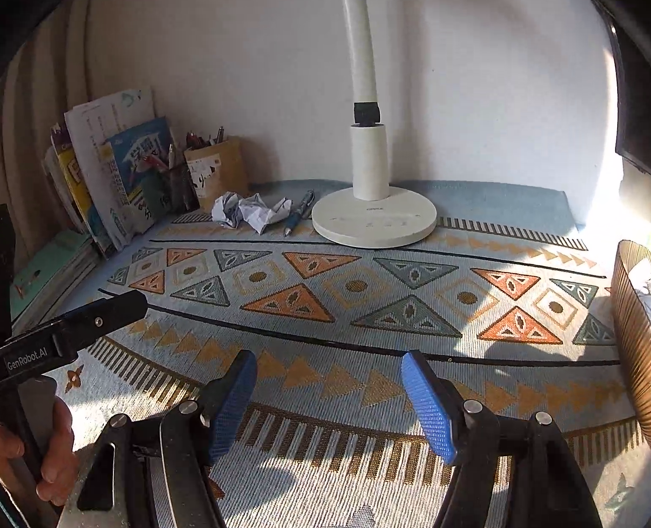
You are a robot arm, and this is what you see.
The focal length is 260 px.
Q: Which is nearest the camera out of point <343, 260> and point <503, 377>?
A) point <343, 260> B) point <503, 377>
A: B)
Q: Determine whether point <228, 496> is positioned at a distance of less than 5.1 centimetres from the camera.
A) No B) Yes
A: A)
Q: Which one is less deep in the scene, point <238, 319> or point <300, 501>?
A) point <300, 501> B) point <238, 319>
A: A)
